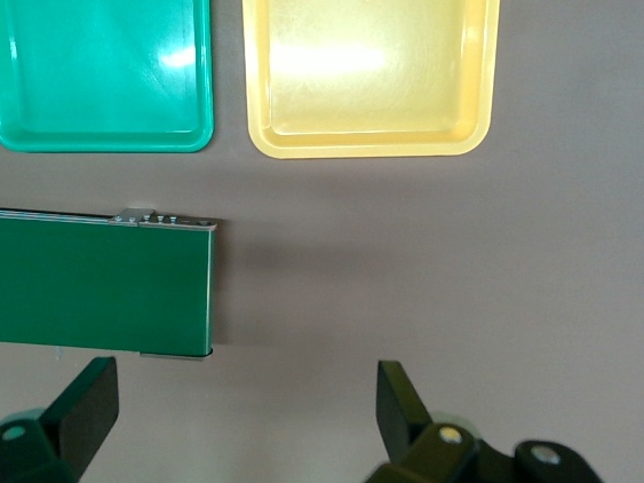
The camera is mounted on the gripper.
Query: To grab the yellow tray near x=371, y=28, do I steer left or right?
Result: right
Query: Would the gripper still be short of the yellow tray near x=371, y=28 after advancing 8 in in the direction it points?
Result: yes
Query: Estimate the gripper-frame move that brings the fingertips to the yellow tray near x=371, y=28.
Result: right 4.5 in, then up 8.7 in, then forward 13.7 in
